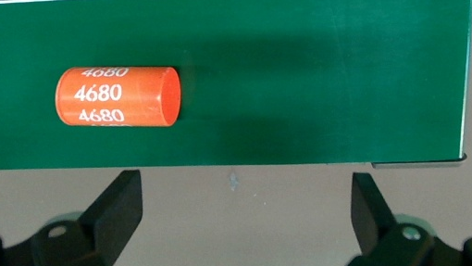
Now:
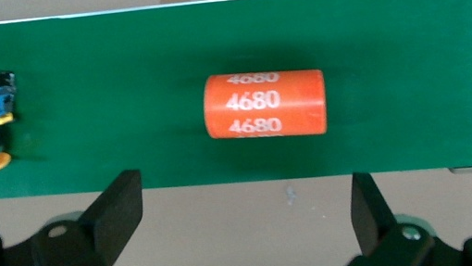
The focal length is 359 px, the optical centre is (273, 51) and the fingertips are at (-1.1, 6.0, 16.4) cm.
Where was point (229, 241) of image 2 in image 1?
[175, 223]
